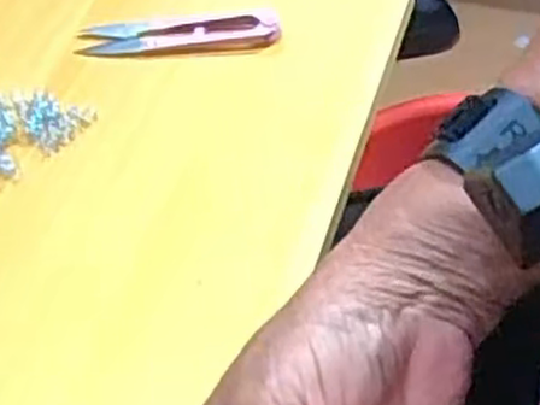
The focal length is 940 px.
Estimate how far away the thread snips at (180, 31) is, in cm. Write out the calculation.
Edges: (78, 42), (281, 27)
Actual size ≈ 10.4 cm
Size in the image = √((281 − 78)² + (42 − 27)²) = 204 px
Distance from the camera = focal length × actual size / size in the image = 940 × 10.4 / 204 = 47.9 cm
